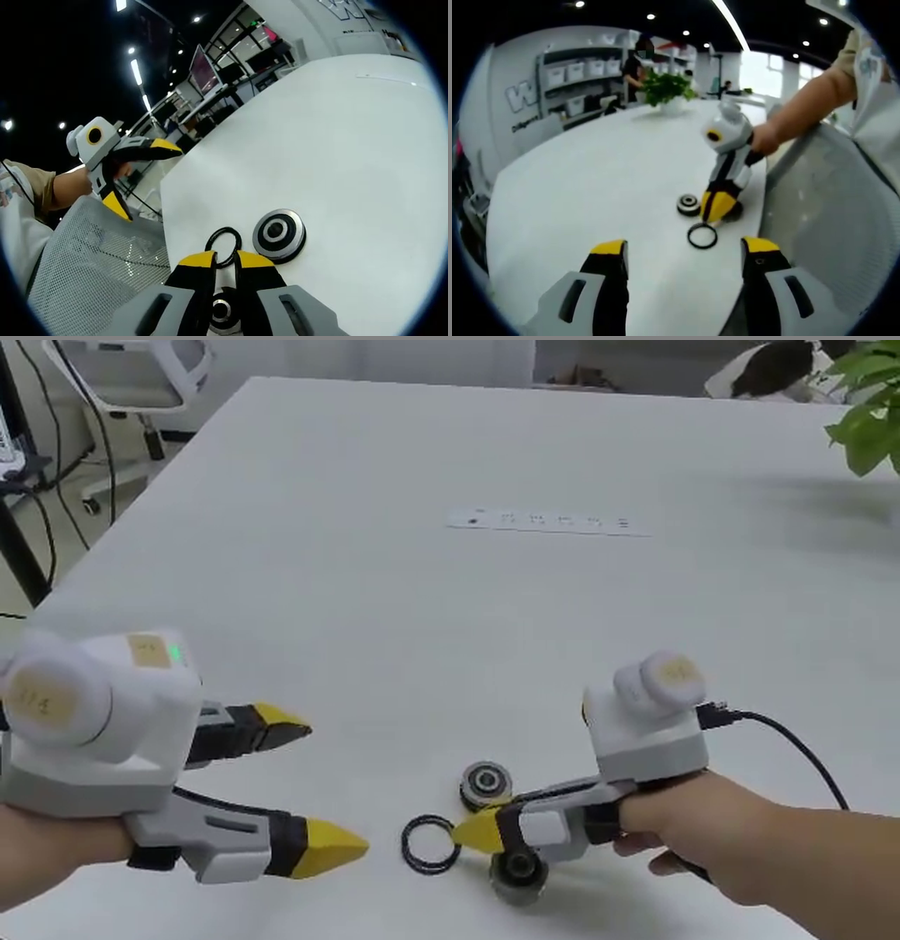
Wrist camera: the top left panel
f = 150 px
Input: How far away does the spot at pixel (237, 204) sit from the point where this was shot?
[a] 18.0 centimetres [b] 37.2 centimetres
Output: [a]
Input: How far away does the spot at pixel (200, 98) sit from the point where this was shot?
[a] 189.4 centimetres [b] 384.2 centimetres [c] 779.7 centimetres [d] 1582.0 centimetres
Output: [b]
Input: How far away does the spot at pixel (333, 227) sit from the point where this was shot?
[a] 15.9 centimetres [b] 8.9 centimetres
Output: [b]
Input: How far away does the spot at pixel (173, 81) sit from the point where this was shot?
[a] 228.4 centimetres [b] 352.2 centimetres [c] 543.2 centimetres
Output: [b]
Input: How far away does the spot at pixel (104, 145) sit from the point where this was shot?
[a] 11.8 centimetres [b] 26.0 centimetres [c] 17.5 centimetres
Output: [c]
Input: How far away does the spot at pixel (162, 86) sit from the point where this was shot?
[a] 344.2 centimetres [b] 225.2 centimetres
Output: [a]
